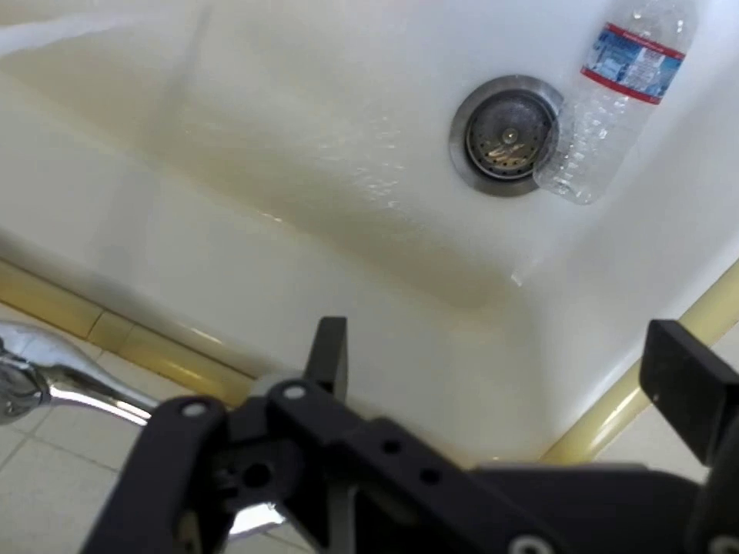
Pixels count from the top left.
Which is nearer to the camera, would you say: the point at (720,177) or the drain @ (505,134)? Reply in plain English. The point at (720,177) is nearer.
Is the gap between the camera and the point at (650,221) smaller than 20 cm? Nope.
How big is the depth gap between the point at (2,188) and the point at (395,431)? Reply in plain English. About 35.9 cm further away.
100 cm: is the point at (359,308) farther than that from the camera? Nope.
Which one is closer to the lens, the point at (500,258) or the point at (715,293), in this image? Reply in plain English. Should be the point at (715,293).
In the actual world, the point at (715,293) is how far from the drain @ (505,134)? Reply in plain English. Best guess: 22.2 cm.
